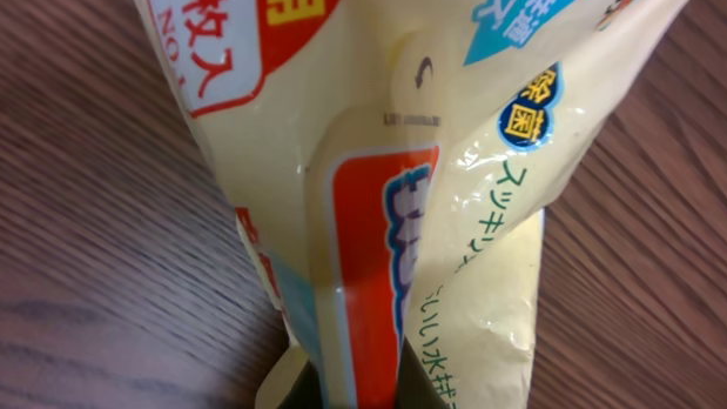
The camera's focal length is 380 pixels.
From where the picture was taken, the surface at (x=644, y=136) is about 0.13 m away.
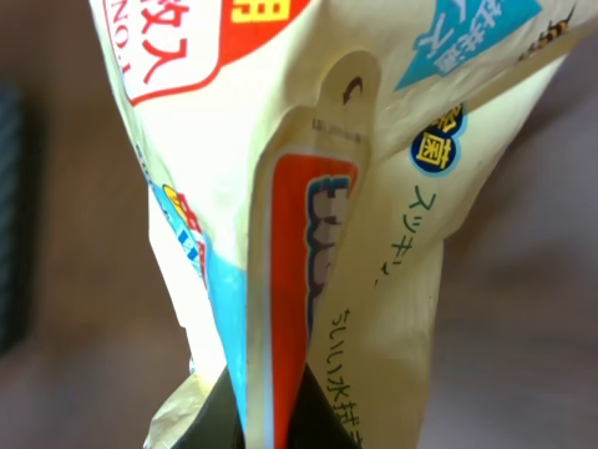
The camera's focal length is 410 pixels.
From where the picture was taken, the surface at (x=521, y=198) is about 0.22 m away.
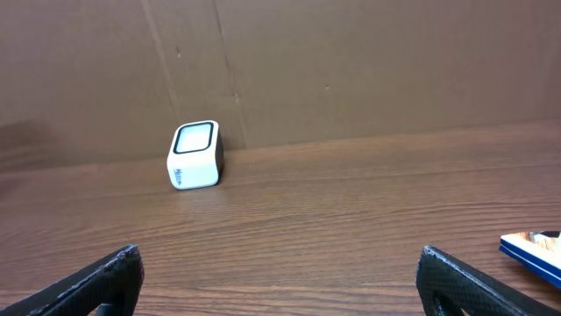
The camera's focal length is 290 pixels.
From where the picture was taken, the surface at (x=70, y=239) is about 0.44 m away.
